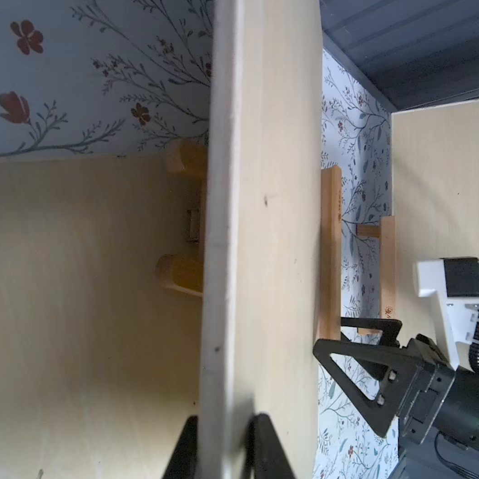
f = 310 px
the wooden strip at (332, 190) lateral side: right
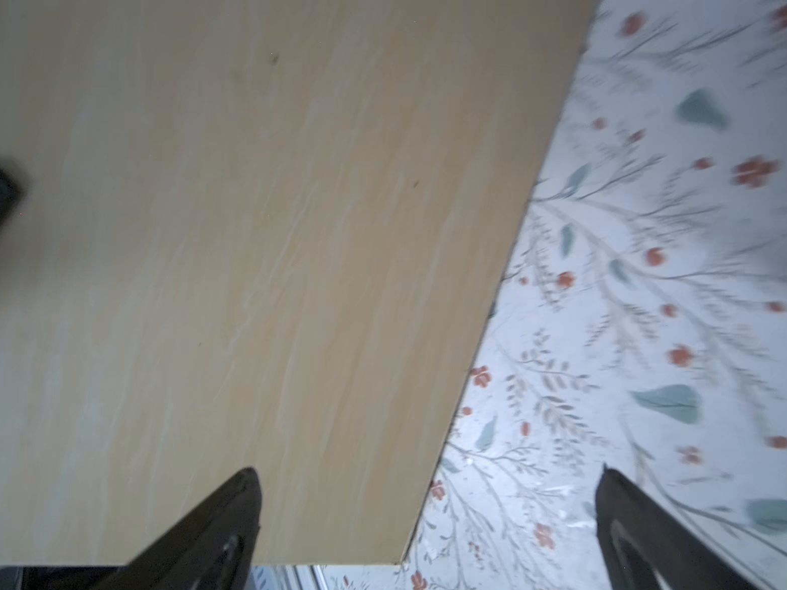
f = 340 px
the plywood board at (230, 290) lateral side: left
